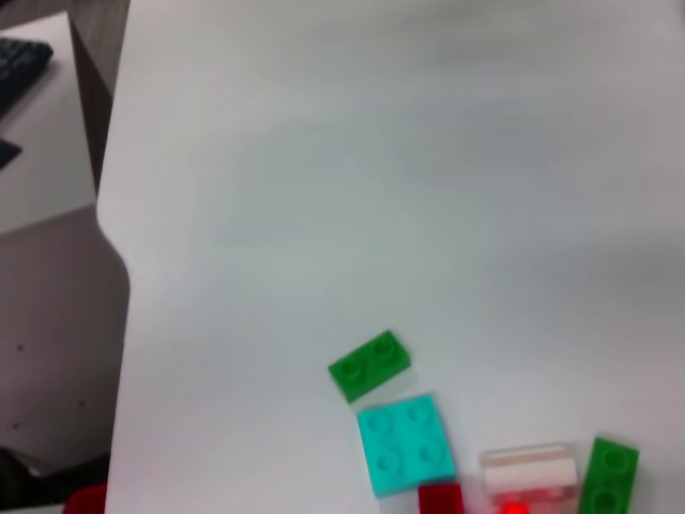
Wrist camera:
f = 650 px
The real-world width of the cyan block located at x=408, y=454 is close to 31 millimeters.
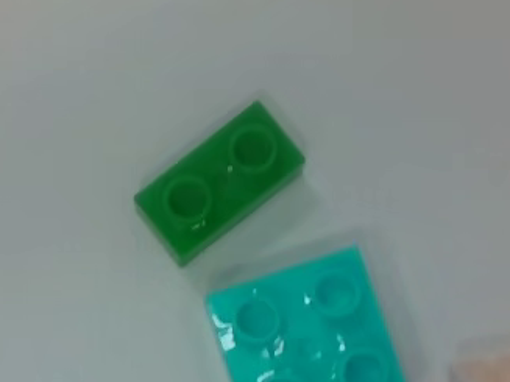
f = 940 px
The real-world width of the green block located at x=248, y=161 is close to 16 millimeters.
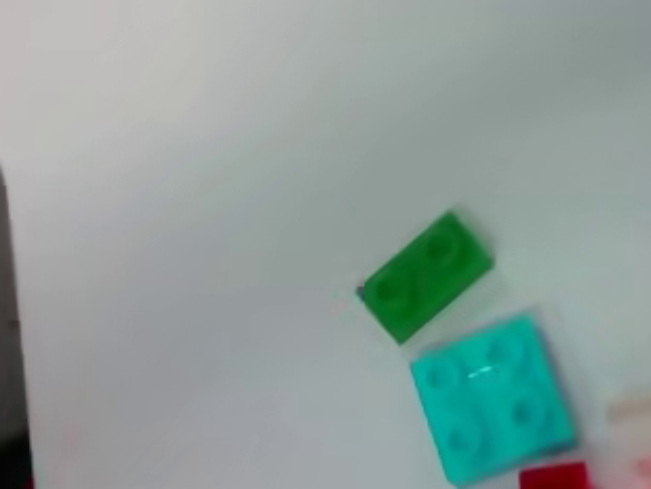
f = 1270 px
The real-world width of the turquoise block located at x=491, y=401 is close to 32 millimeters.
